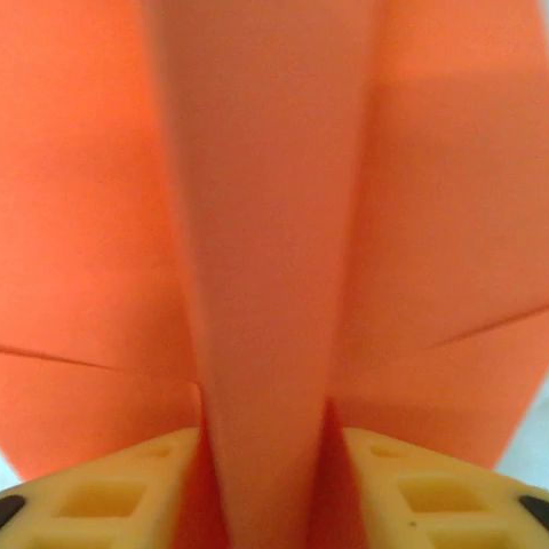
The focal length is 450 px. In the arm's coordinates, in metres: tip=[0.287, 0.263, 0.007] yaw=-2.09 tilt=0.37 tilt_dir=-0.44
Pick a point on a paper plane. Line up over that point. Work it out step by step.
Paper plane: pixel (259, 229)
Spot straight below the gripper: (273, 449)
Error right in the image ≈ -0.002 m
Error up in the image ≈ 0.045 m
Image right, in the arm's axes = (cos(yaw), sin(yaw)) = (cos(-2.09), sin(-2.09)) = (-0.496, -0.868)
Image up, in the arm's axes = (-sin(yaw), cos(yaw)) = (0.868, -0.496)
Move = error right * image right + error up * image up = -0.002 * (-0.496, -0.868) + 0.045 * (0.868, -0.496) = (0.040, -0.021) m
Goal = tip + move = (0.287, 0.263) + (0.040, -0.021) = (0.327, 0.242) m
Distance to move = sqrt(0.040^2 + (-0.021)^2) = 0.045 m
Lined up to begin with (within 0.02 m)? 0.045 >= 0.02, so no
